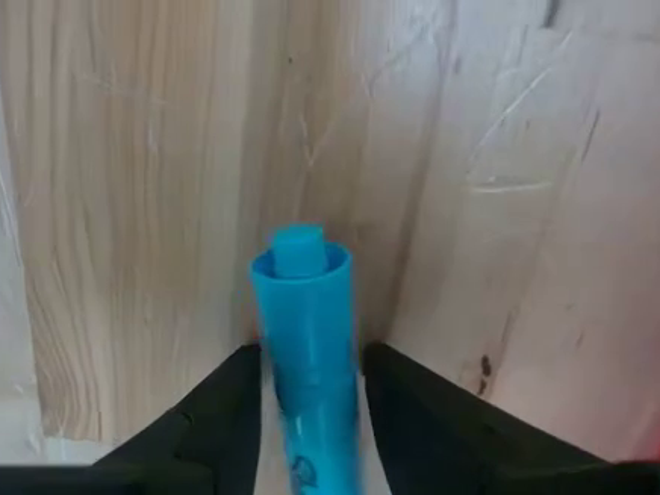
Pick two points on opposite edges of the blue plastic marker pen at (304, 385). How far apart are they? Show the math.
Physical span ≈ 1.6 cm
Endpoints: (276, 387), (354, 383)
Span in the image = √((354 - 276)² + (387 - 383)²) = 78 px
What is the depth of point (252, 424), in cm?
8.5
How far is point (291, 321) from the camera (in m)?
0.090
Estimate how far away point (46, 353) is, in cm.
10.9
